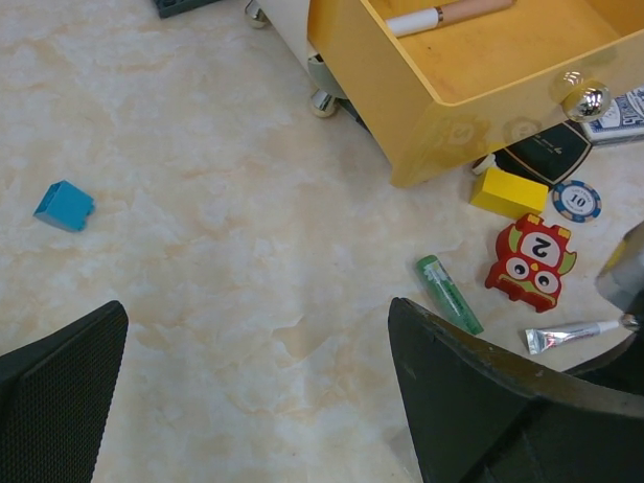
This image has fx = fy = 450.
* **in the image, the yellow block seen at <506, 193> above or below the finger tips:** Above
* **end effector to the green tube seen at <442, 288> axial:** 11.8 centimeters
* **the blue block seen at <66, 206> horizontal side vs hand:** Left
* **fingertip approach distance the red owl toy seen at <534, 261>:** 13.7 centimeters
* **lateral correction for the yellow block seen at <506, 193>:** Right by 20.1 centimeters
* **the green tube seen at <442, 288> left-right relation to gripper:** Right
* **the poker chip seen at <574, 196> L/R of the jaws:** Right
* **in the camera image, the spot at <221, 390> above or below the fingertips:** Below
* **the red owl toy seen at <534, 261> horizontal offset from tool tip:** Right by 21.5 centimeters
